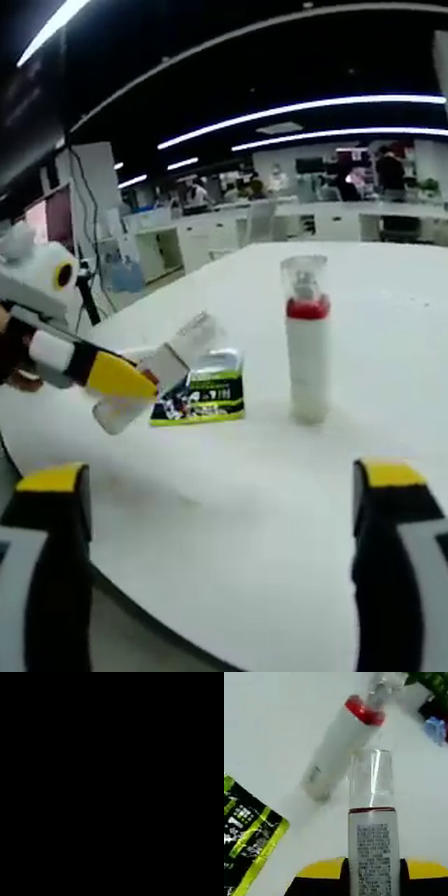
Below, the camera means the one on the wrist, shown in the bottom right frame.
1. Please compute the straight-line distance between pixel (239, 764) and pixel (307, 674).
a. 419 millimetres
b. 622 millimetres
a
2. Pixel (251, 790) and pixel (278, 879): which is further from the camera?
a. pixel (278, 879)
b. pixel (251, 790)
b
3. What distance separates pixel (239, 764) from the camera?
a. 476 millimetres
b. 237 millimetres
b
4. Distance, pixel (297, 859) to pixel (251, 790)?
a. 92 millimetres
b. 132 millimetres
a
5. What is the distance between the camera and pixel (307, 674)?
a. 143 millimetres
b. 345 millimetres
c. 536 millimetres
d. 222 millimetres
c
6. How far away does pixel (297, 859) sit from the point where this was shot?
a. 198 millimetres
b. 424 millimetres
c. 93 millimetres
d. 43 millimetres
a
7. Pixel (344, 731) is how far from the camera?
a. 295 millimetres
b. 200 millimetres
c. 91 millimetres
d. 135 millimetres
b
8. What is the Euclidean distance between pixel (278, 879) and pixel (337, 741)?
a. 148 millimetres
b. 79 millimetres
a
